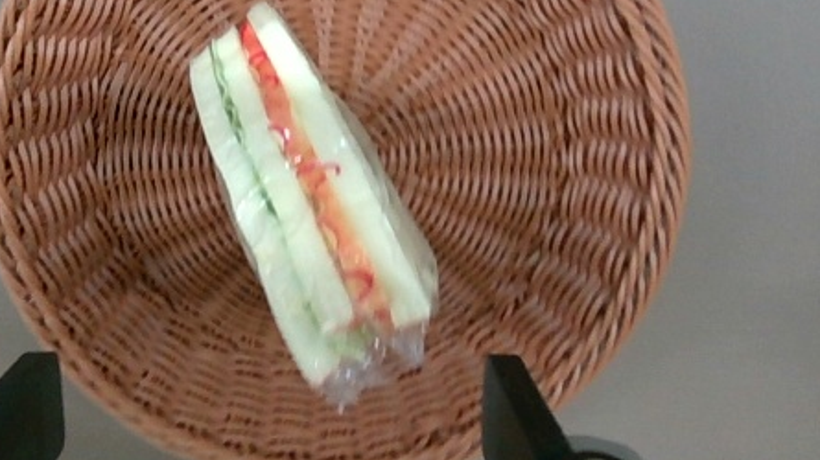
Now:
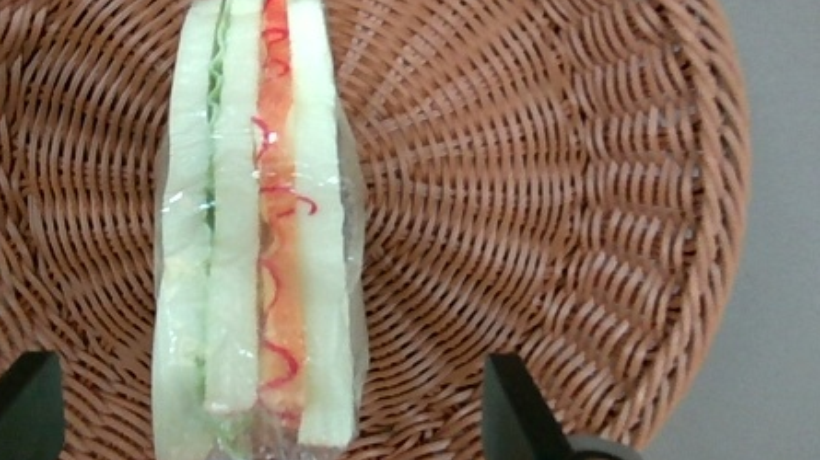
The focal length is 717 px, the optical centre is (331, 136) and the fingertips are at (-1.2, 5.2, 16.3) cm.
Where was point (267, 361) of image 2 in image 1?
[350, 285]
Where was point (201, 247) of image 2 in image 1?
[273, 230]
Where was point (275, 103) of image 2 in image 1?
[279, 108]
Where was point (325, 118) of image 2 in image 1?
[319, 103]
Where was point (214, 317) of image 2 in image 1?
[301, 270]
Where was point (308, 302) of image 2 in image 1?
[360, 233]
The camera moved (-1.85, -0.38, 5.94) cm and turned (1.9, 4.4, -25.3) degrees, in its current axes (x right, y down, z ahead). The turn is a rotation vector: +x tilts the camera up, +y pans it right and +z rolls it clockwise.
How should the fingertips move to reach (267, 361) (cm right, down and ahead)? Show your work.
In image 1: (350, 285)
Lens distortion: small
Corrected for the turn = (350, 285) rotated by (-1.9, -4.4, 25.3) degrees = (225, 292)
Shift in y = 292 − 361 = -69 px
Pixels from centre = 292 − 136 = 156 px
Depth = (focal length × move down − pixels from centre × move ahead) / shift = (717 × (-0.38) − 156 × 5.94) / (-69) = (-272.46 − 926.64) / (-69) = -1199.1 / (-69) = 17.4 cm
Right of the camera = (x − centre x) × depth / focal length = (267 − 331) × 17.4 / 717 = -1.6 cm
Down from the camera = (y − centre y) × depth / focal length = (361 − 136) × 17.4 / 717 = 5.5 cm
Offset = (right, down, depth) − fingertips = (-1.6, 5.5, 17.4) − (-1.2, 5.2, 16.3) = (-0.4, 0.3, 1.1) cm
Between the fingers? maybe
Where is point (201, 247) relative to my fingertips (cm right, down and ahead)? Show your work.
In image 1: (273, 230)
Lens distortion: small
Corrected for the turn = (273, 230) rotated by (-1.9, -4.4, 25.3) degrees = (178, 208)
Shift in y = 208 − 247 = -39 px
Pixels from centre = 208 − 136 = 72 px
Depth = (focal length × move down − pixels from centre × move ahead) / shift = (717 × (-0.38) − 72 × 5.94) / (-39) = (-272.46 − 427.68) / (-39) = -700.14 / (-39) = 18.0 cm
Right of the camera = (x − centre x) × depth / focal length = (201 − 331) × 18.0 / 717 = -3.3 cm
Down from the camera = (y − centre y) × depth / focal length = (247 − 136) × 18.0 / 717 = 2.8 cm
Offset = (right, down, depth) − fingertips = (-3.3, 2.8, 18.0) − (-1.2, 5.2, 16.3) = (-2.1, -2.4, 1.7) cm
Between the fingers? no
